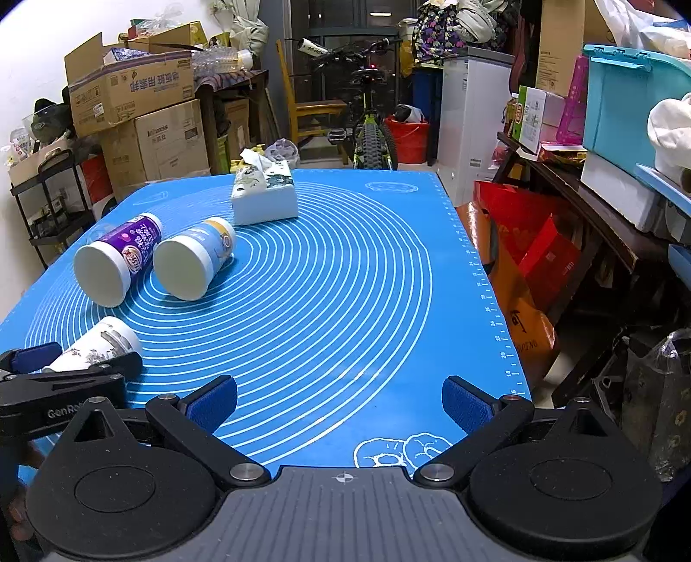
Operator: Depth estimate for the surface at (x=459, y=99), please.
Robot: 122.8 cm or so.
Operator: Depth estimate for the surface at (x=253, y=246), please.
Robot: 38.5 cm or so.
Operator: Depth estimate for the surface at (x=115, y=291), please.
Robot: 28.5 cm or so.
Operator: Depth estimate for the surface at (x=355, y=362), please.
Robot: 24.6 cm or so.
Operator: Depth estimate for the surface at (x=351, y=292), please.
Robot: 31.2 cm or so.
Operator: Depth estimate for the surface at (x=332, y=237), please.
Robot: 39.4 cm or so.
